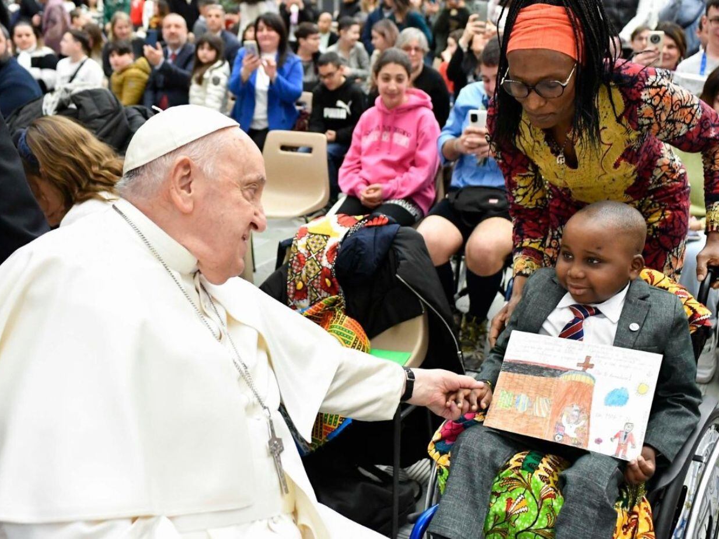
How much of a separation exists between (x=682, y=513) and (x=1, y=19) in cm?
969

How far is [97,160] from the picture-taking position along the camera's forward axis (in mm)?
3075

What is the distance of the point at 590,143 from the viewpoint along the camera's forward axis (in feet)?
7.70

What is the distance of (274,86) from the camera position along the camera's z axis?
285 inches

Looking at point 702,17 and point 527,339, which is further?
point 702,17

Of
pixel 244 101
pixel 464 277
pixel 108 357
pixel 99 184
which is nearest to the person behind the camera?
pixel 108 357

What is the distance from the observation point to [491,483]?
7.42ft

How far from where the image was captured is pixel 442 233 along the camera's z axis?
4613mm

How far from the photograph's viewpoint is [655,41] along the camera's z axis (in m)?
5.53

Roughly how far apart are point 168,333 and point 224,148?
401 millimetres

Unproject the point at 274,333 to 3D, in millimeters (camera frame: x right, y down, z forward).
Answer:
(-205, 154, 2106)

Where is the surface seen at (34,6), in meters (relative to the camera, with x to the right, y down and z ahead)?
(-4.26, -3.45, 11.33)

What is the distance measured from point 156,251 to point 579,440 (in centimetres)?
116

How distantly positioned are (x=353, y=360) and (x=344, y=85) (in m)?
5.09

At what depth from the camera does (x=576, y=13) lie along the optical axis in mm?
2227

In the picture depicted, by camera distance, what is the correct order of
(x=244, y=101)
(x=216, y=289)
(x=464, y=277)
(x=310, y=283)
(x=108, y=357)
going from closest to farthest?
(x=108, y=357) < (x=216, y=289) < (x=310, y=283) < (x=464, y=277) < (x=244, y=101)

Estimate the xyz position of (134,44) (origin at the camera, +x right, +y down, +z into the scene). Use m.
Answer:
(-2.72, -2.72, 10.47)

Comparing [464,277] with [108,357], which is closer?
[108,357]

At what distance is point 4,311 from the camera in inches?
62.3

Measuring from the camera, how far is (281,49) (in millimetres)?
7421

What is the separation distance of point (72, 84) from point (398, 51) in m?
1.91

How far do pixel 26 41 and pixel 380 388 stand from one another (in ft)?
26.1
